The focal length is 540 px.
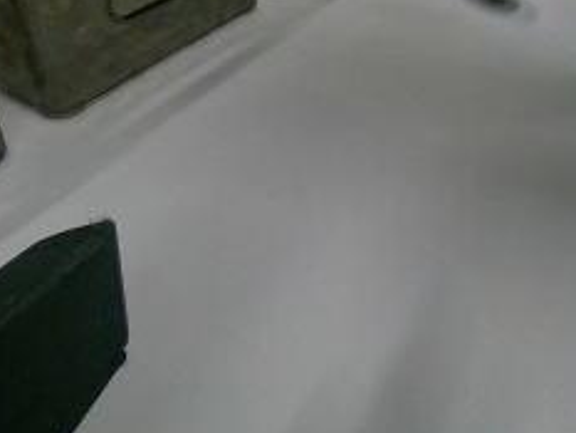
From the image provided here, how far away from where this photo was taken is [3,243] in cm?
18.9

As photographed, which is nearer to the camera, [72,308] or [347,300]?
[72,308]

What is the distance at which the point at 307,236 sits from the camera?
0.670 feet

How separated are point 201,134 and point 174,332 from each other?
0.098m

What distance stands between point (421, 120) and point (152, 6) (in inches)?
5.38

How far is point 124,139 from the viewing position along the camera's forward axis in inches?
9.10

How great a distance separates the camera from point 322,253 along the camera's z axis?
198 mm

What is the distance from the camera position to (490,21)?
1.147 feet

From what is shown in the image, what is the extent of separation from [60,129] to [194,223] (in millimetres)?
76

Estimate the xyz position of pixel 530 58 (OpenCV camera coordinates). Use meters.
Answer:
(0.151, -0.099, 0.320)

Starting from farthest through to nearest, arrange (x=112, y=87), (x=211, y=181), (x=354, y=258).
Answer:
(x=112, y=87) > (x=211, y=181) > (x=354, y=258)

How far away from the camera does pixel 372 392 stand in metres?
0.163

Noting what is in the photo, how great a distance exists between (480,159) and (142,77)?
166 mm

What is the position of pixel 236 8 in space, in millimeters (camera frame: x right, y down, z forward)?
(-29, -116, 301)

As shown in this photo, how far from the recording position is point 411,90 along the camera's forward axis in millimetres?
281

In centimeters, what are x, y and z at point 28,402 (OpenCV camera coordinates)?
(-3.1, 2.3, 6.8)

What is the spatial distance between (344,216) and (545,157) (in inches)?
4.54

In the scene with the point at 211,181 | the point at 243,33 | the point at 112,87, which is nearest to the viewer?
the point at 211,181

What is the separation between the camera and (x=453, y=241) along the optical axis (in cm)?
20.9

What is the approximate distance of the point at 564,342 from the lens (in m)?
0.181

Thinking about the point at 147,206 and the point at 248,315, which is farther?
the point at 147,206

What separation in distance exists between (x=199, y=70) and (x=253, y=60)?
0.030 m

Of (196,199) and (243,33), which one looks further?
(243,33)
